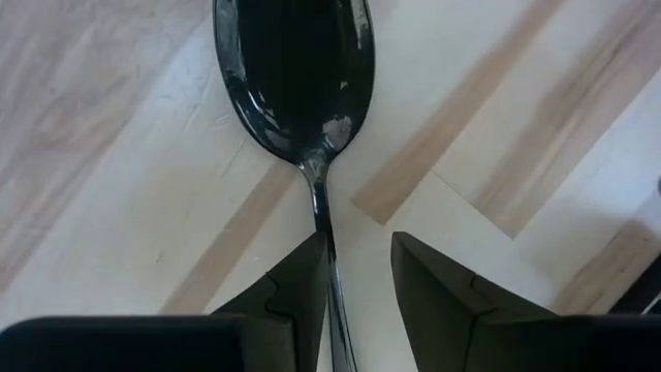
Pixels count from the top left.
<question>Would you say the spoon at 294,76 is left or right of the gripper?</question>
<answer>left</answer>
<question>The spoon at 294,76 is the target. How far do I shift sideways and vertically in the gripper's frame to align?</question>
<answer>left by 2.1 centimeters, then up by 5.3 centimeters</answer>
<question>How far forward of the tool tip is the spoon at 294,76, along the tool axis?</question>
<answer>around 0.8 centimeters</answer>
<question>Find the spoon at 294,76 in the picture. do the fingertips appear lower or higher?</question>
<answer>lower</answer>
